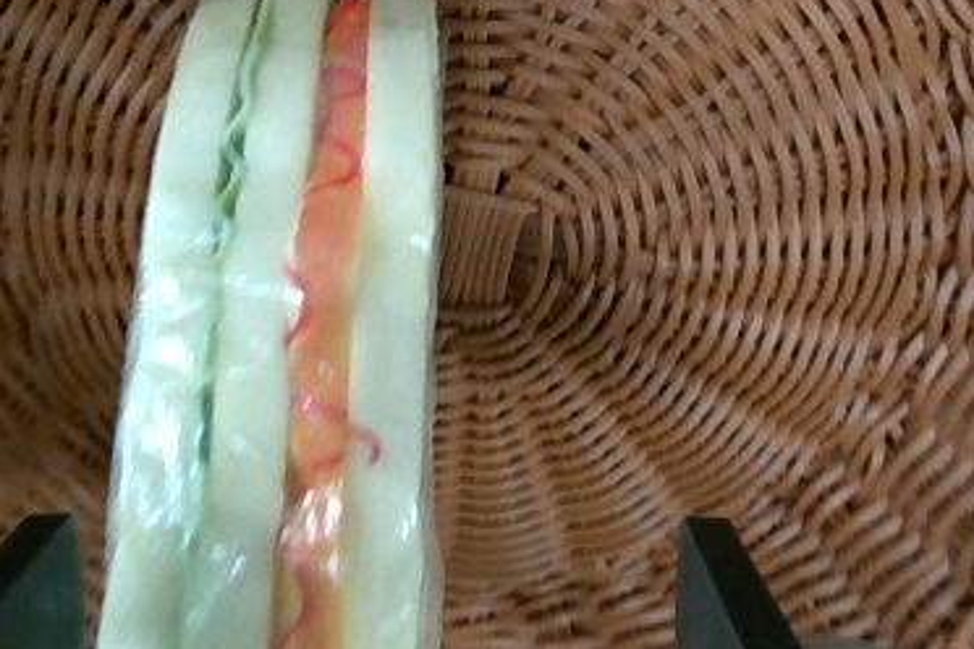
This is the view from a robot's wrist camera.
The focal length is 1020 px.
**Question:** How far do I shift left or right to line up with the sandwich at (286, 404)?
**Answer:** Best guess: 0.015 meters to the left.

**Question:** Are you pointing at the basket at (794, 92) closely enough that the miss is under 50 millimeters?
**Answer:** no

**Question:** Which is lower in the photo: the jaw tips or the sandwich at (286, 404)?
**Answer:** The jaw tips are lower in the photo.

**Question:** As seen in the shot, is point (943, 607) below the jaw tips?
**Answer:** Yes.

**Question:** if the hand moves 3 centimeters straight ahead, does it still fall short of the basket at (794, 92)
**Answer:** yes

